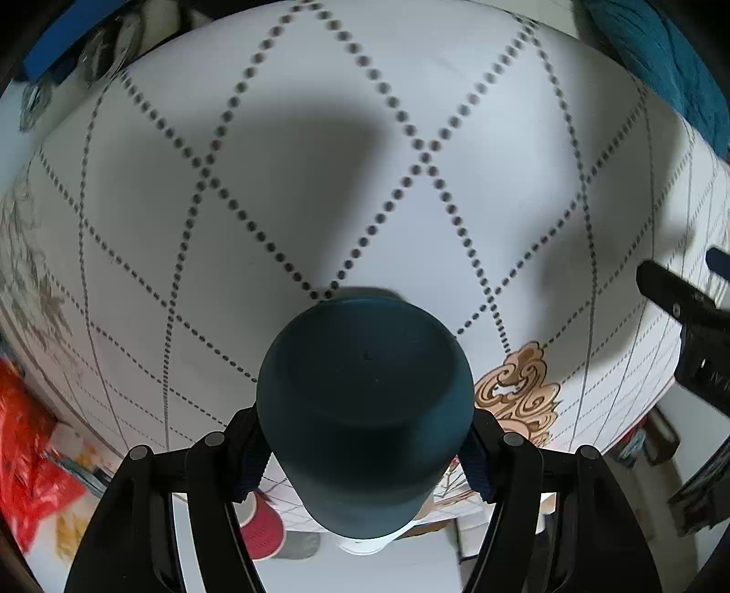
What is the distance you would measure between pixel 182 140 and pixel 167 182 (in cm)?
2.3

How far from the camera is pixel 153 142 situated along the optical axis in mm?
86

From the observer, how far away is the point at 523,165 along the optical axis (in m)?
0.104

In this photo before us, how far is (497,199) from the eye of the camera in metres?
0.116

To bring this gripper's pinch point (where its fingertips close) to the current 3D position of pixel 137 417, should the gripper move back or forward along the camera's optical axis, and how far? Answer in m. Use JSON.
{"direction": "forward", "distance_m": 0.084}

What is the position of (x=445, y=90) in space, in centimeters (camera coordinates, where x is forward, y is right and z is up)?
(8.5, 3.3, 9.1)

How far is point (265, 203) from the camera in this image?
11.3cm

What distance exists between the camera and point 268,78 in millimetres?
79

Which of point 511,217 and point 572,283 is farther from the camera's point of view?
point 572,283

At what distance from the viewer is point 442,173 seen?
0.109 meters

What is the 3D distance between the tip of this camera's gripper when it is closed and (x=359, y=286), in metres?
0.050

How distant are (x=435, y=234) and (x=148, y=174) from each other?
149 millimetres

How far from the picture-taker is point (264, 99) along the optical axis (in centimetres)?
8.4

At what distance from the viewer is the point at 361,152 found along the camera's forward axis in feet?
0.338

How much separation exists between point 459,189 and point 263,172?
88 mm

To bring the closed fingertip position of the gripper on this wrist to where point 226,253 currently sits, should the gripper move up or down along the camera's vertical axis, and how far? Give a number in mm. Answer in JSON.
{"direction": "up", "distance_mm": 65}

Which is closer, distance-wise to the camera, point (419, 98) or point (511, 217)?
point (419, 98)

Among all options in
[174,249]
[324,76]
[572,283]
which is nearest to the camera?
[324,76]

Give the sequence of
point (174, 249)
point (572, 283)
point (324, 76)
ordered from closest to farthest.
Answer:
point (324, 76) < point (174, 249) < point (572, 283)

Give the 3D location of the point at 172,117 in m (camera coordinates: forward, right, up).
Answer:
(0.080, -0.088, 0.088)

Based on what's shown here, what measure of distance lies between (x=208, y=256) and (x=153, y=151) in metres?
0.065

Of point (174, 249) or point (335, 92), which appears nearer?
point (335, 92)

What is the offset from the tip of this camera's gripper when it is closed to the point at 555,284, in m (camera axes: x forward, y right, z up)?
(0.019, 0.120, 0.053)

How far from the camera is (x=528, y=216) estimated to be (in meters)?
0.121

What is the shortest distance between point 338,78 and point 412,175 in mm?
54

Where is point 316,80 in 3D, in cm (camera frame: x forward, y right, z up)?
(8.2, -2.0, 9.1)

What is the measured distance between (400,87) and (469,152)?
41 mm
